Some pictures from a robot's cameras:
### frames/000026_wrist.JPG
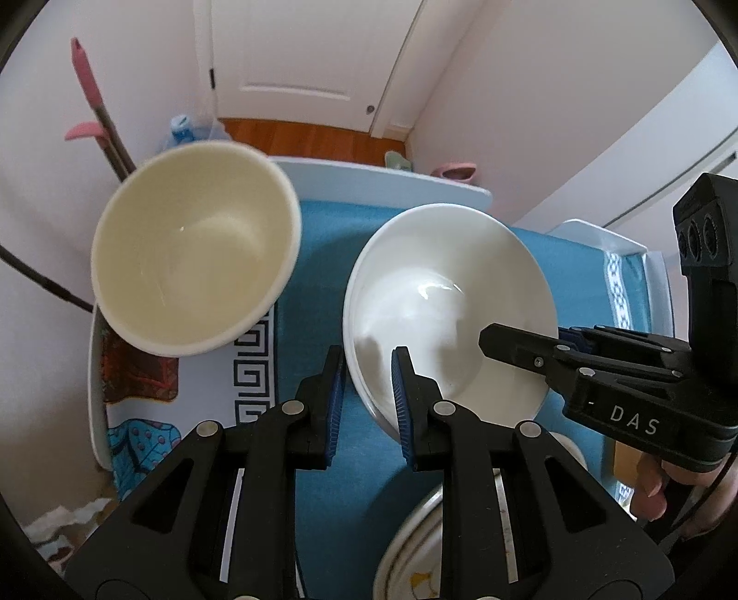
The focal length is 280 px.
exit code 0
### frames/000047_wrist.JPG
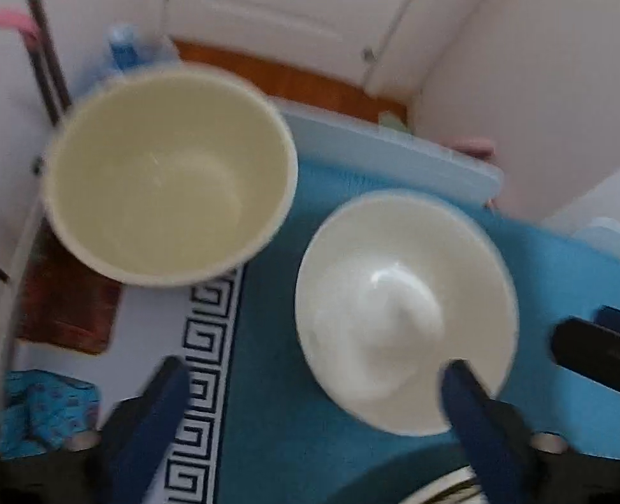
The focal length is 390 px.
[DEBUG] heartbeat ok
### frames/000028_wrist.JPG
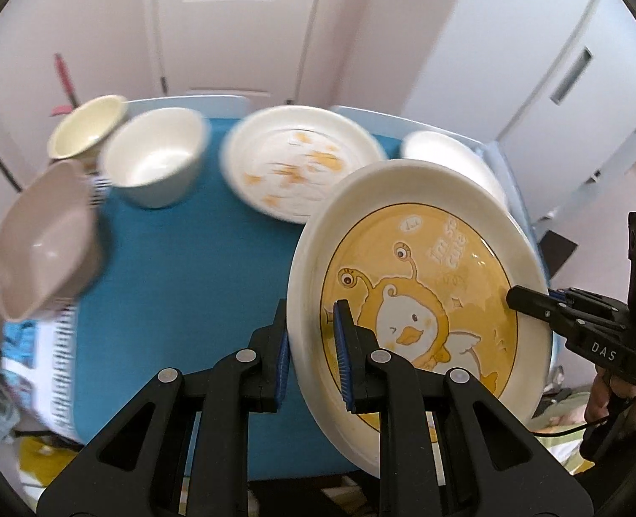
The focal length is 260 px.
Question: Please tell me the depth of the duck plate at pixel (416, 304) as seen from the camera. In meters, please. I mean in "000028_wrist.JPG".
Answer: 0.143 m, roughly.

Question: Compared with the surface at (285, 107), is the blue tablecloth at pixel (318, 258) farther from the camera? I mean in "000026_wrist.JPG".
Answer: nope

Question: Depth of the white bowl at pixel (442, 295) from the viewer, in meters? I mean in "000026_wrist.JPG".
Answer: The camera is 0.155 m from the white bowl at pixel (442, 295).

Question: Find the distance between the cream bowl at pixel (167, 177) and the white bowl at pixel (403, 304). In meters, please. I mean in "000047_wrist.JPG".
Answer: The distance is about 0.137 m.

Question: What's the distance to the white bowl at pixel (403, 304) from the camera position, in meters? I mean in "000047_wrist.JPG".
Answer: It's about 0.200 m away.

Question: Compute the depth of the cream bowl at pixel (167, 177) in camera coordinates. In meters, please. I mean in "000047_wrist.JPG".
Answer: Somewhere near 0.183 m.

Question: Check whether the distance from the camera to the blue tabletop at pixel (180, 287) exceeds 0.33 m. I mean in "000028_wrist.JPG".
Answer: nope

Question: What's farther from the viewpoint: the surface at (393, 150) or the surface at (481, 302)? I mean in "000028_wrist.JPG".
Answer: That would be the surface at (393, 150).

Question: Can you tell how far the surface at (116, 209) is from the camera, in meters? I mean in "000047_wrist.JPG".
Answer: It's about 0.164 m away.

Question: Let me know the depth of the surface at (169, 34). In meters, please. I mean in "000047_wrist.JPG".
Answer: 1.036 m or so.

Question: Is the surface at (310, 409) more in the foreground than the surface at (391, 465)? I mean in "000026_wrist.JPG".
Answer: yep

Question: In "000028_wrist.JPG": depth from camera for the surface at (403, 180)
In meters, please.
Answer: Depth: 0.145 m.

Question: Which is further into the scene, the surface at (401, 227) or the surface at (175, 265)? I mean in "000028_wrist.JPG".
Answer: Farther: the surface at (175, 265)

